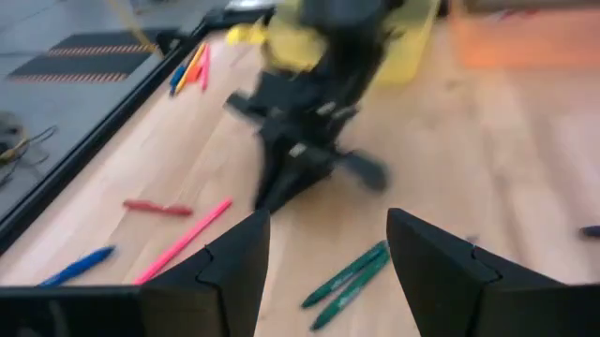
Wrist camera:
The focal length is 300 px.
* **real distance pixel (75, 198) to pixel (210, 214) (meters):** 0.187
* **nearer of pixel (458, 88) and pixel (542, 223):** pixel (542, 223)
* **camera depth of pixel (333, 299) (meters):** 0.236
* **depth at pixel (210, 214) (meters):** 0.308
